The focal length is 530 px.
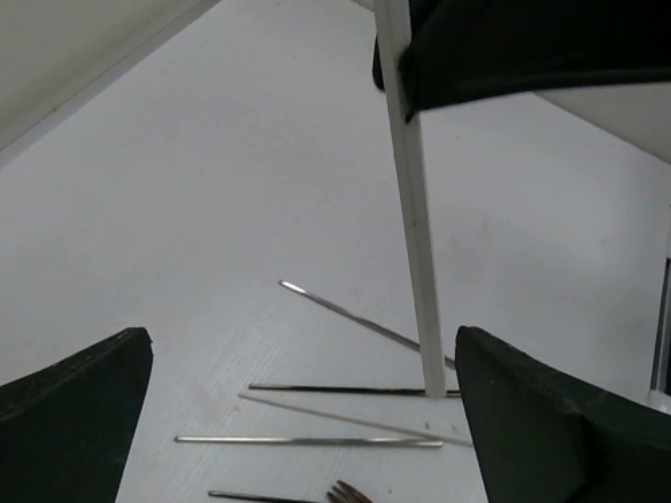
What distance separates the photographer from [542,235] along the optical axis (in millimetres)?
648

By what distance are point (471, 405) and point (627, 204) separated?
0.693m

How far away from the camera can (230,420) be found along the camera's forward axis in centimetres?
43.4

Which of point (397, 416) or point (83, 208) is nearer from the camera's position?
point (397, 416)

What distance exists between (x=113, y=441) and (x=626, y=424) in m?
0.108

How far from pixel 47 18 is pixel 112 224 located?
22.0cm

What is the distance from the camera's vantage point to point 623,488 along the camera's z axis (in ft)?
0.221

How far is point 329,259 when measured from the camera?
55.2 cm

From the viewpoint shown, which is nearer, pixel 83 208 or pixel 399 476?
pixel 399 476

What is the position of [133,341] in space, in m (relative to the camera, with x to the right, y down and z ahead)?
(-0.054, 0.024, 0.137)

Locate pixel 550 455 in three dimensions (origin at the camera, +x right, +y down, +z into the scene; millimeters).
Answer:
(37, 35, 88)

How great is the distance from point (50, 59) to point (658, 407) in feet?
2.427

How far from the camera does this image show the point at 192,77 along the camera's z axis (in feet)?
2.163

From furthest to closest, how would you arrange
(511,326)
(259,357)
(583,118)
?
(583,118) > (511,326) > (259,357)

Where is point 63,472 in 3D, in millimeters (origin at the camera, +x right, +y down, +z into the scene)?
(-53, 43, 98)

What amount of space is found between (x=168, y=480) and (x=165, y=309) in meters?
0.152

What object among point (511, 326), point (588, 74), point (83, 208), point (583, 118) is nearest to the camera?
point (588, 74)

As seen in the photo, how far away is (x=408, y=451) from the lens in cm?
45.7

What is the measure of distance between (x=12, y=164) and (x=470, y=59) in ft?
1.826

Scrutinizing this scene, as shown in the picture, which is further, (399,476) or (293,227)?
(293,227)

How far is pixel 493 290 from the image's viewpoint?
58.2 cm

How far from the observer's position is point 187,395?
0.438 metres

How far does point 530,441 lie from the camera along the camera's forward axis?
97 mm
